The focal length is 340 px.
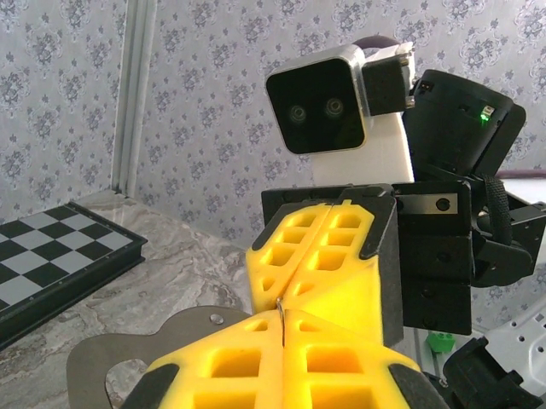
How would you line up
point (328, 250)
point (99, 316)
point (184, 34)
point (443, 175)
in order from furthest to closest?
point (184, 34)
point (99, 316)
point (443, 175)
point (328, 250)

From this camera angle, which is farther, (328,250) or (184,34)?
(184,34)

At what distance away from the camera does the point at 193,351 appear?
2.70 inches

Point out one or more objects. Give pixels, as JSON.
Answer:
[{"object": "keyring", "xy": [280, 308]}]

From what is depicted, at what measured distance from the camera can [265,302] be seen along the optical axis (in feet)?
0.340

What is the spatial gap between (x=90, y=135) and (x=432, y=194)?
750 millimetres

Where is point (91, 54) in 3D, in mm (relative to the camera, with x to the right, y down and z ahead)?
(-360, -294, 643)

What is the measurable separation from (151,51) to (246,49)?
22.5 cm

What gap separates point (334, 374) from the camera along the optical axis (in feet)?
0.199

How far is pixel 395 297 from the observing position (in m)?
0.125

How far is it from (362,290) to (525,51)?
2.122ft

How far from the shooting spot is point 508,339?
375 millimetres

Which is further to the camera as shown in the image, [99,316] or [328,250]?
[99,316]

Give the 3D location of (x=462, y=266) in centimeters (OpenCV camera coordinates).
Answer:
(8.1, 2.7, 14.5)

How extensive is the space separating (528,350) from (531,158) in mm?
380

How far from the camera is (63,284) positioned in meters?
0.444

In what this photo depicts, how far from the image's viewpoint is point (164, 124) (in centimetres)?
78.1

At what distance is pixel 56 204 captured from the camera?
694 mm
